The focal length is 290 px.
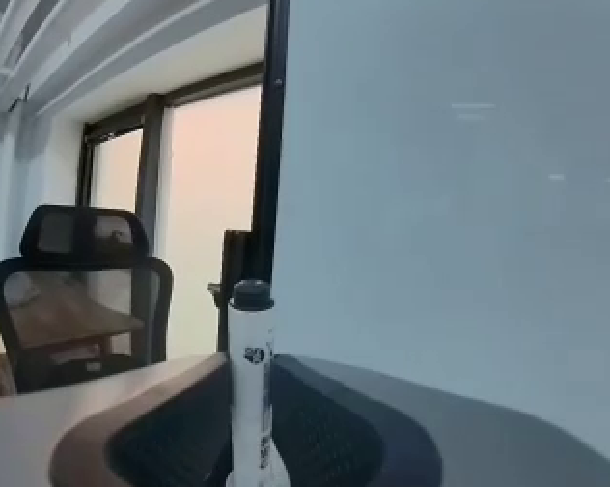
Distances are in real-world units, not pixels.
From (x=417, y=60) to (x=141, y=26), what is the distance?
55.23 inches

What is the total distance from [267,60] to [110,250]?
76.8cm

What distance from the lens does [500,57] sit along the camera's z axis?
144 millimetres

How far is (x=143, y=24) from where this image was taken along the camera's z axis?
3.119 feet

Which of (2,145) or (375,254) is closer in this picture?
(375,254)

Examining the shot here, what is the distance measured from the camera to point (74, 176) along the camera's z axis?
171.1 cm

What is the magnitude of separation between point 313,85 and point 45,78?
7.583ft

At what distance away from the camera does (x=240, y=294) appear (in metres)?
0.106

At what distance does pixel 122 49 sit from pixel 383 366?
1599 mm

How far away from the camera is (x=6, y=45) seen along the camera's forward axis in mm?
841

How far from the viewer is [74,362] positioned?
0.628m

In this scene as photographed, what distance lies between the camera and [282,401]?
0.104 metres

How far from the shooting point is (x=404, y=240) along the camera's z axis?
0.176 metres

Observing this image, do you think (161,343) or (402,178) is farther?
(161,343)

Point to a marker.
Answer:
(249, 408)

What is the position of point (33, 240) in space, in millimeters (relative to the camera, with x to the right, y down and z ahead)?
(-690, 7, 557)

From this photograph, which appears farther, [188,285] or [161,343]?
[188,285]

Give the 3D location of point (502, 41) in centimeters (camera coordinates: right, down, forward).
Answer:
(12.7, -11.9, 14.2)
